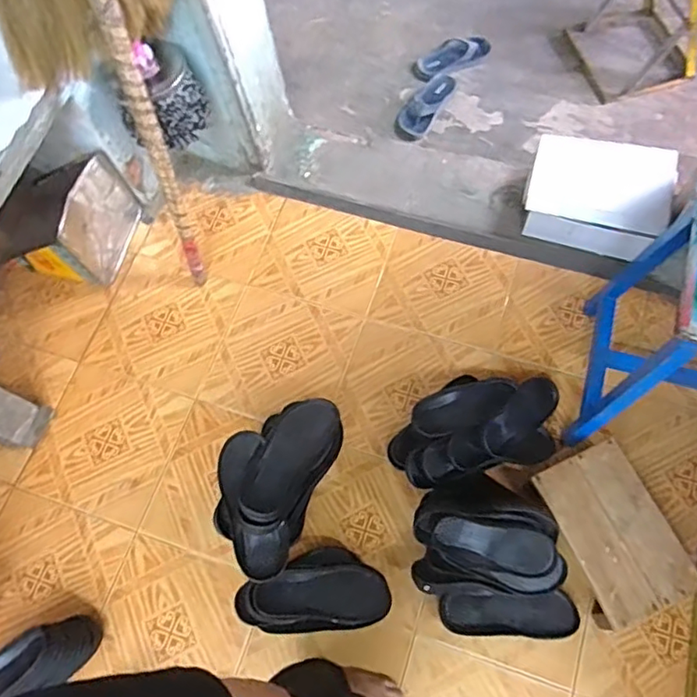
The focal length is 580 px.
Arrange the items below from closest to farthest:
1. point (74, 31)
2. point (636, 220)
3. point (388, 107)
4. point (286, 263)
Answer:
point (74, 31) < point (636, 220) < point (286, 263) < point (388, 107)

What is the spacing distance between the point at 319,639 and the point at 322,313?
683mm

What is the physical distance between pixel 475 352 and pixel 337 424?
35.8 cm

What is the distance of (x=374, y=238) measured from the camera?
1.409m

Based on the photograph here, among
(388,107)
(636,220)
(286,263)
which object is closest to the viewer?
(636,220)

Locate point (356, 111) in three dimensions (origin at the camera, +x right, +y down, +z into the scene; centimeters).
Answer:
(2.5, -70.1, 174.0)

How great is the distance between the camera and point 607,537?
1.021 metres

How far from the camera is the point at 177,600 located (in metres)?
1.155

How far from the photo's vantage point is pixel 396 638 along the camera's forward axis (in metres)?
1.096

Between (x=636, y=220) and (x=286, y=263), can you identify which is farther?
(x=286, y=263)

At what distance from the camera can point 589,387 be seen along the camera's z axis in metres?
1.138

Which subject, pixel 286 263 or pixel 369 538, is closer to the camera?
pixel 369 538

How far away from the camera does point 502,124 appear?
1.681 m

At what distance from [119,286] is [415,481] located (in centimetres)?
85.3

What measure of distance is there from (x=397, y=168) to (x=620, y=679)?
120.1 centimetres

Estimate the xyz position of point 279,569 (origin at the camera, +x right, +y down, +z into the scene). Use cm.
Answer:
(-12.5, 40.2, 106.0)

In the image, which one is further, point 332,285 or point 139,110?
point 332,285

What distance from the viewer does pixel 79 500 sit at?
1.242 m

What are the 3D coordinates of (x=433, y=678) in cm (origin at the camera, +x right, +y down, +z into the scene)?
(15.8, 61.1, 106.3)

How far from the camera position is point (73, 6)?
3.299 ft

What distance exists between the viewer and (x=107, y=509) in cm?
123.2

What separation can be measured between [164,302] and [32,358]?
12.59 inches

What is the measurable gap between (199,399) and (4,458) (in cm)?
42.6
